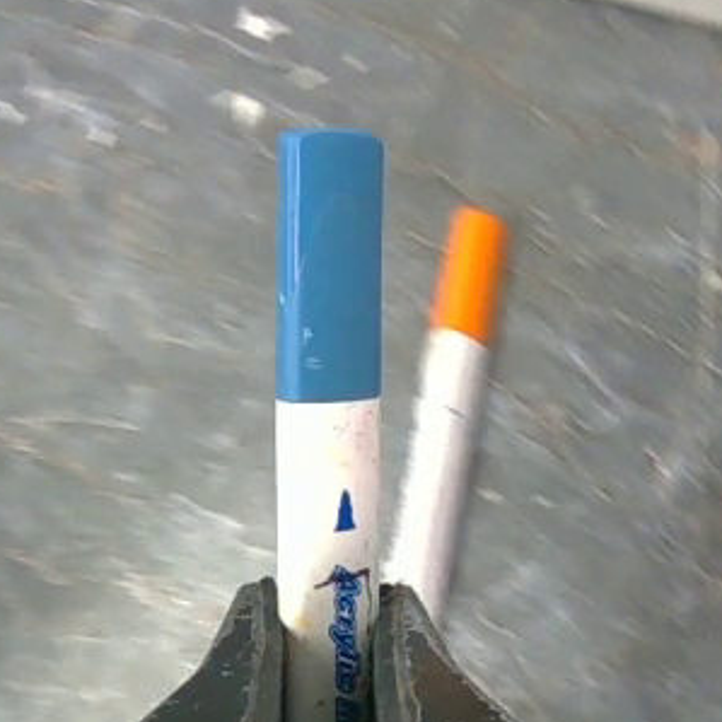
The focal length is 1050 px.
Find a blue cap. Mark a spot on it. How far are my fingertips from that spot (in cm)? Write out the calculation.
Where the fingertips would meet: pixel (336, 606), depth ≈ 15.0 cm
Blue cap: pixel (329, 269), depth ≈ 11.7 cm
Forward = object depth - fingertip depth = 11.7 - 15.0 = -3.3 cm
Right of the fingertips ≈ 0.0 cm
Down from the fingertips ≈ -4.1 cm
Total distance = √(forward² + right² + down²) = √((-3.3)² + 0.0² + (-4.1)²) = 5.3 cm
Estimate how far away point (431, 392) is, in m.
0.234
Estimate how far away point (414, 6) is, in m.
0.266
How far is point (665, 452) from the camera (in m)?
0.227
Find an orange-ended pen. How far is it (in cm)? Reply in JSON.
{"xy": [452, 377], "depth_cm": 23.3}
